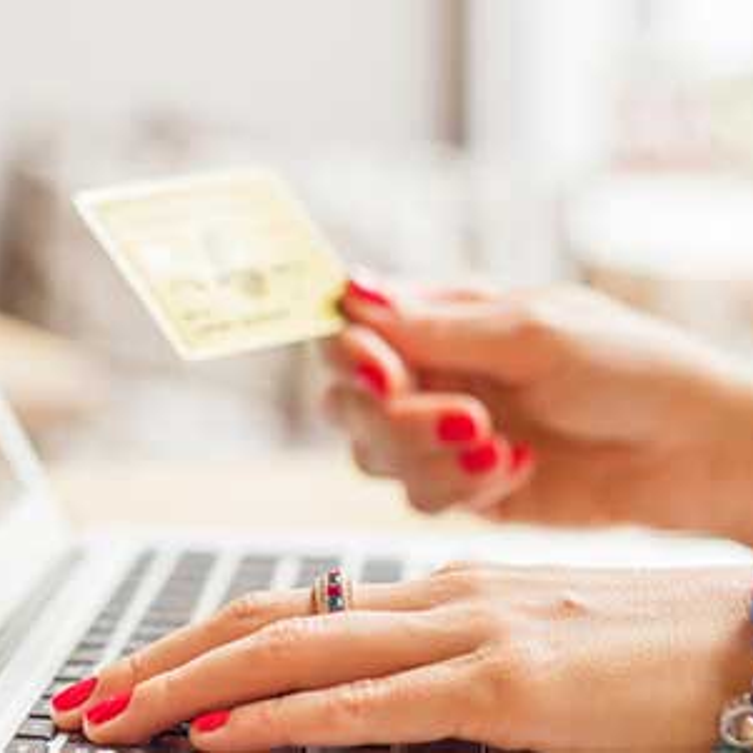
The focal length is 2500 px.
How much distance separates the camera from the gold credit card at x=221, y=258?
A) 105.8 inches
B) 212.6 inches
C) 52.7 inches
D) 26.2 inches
D
